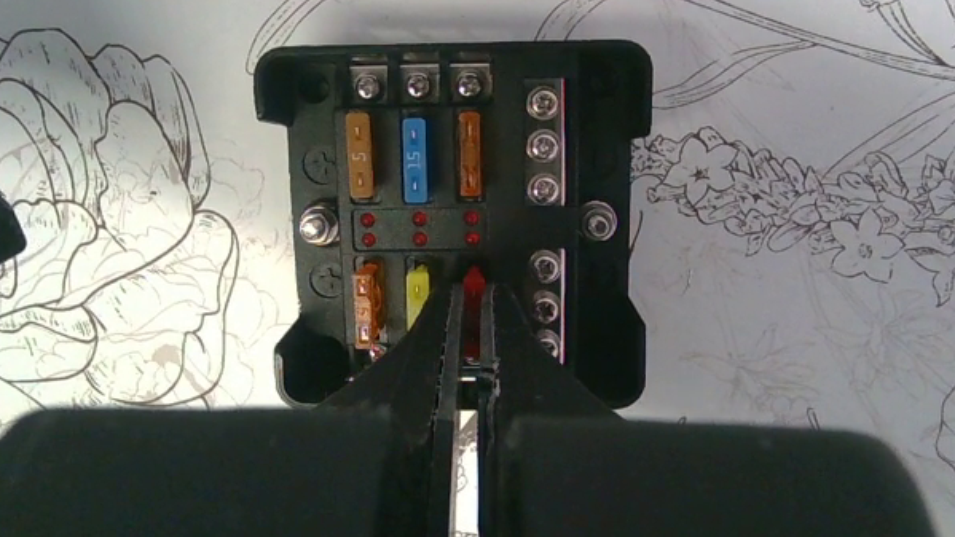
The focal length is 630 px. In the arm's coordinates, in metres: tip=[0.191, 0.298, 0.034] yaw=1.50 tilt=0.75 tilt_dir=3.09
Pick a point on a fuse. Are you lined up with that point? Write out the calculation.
Fuse: at (357, 121)
Where the gripper would land if lowered vertically: (460, 274)
Error right in the image ~ -0.022 m
Error up in the image ~ 0.043 m
Image right, in the arm's axes = (cos(yaw), sin(yaw)) = (cos(1.50), sin(1.50)) = (0.071, 0.997)
Image up, in the arm's axes = (-sin(yaw), cos(yaw)) = (-0.997, 0.071)
Move = error right * image right + error up * image up = -0.022 * (0.071, 0.997) + 0.043 * (-0.997, 0.071) = (-0.044, -0.019) m
New position = tip + move = (0.191, 0.298) + (-0.044, -0.019) = (0.147, 0.279) m
Distance to move = sqrt((-0.044)**2 + (-0.019)**2) = 0.048 m
Lined up (within 0.02 m)? 0.048 >= 0.02, so no
